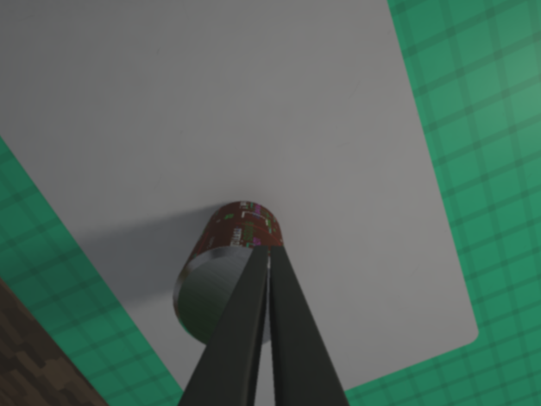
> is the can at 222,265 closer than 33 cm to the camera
Yes.
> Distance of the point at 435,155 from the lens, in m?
The point at 435,155 sits about 0.254 m away.
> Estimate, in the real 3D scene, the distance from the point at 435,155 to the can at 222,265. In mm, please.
The distance is about 223 mm.
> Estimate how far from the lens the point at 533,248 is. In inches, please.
Looks like 11.2 in.
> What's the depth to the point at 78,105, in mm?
About 231 mm.
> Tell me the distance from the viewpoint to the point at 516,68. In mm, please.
About 237 mm.
